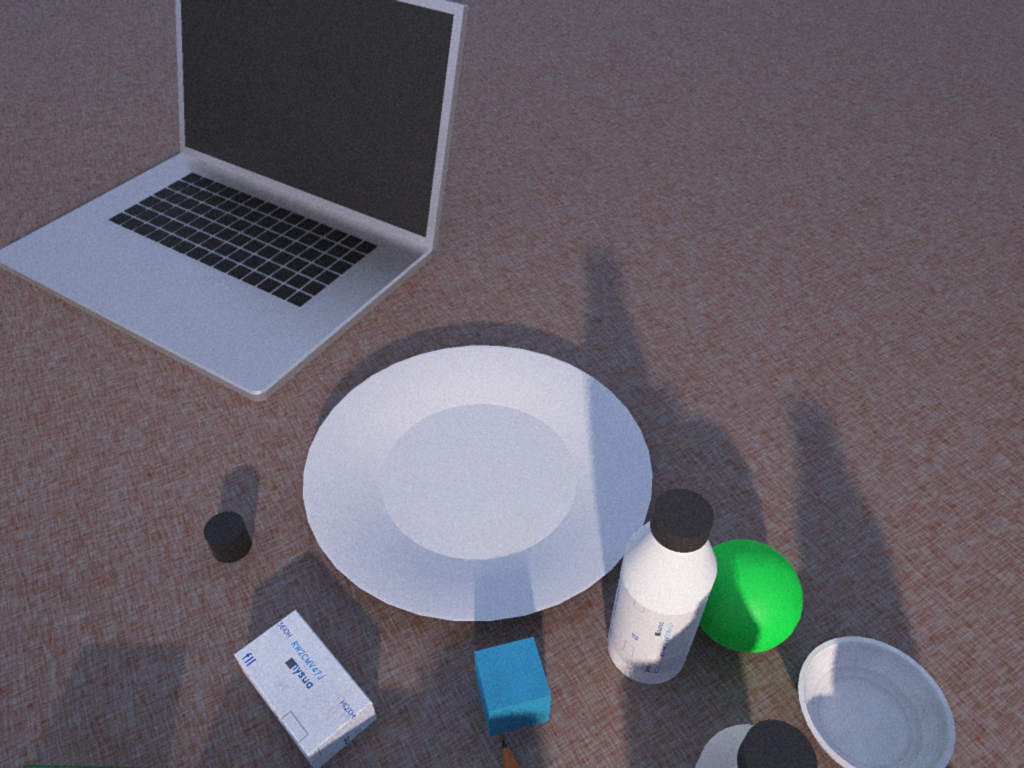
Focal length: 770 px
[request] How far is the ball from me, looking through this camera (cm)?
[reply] 44.1 cm
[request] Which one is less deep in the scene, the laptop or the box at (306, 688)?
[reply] the box
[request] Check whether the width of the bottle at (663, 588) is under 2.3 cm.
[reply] no
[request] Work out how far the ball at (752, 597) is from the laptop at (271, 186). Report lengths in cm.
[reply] 65.8 cm
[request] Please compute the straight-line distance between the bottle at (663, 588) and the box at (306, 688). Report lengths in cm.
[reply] 21.1 cm
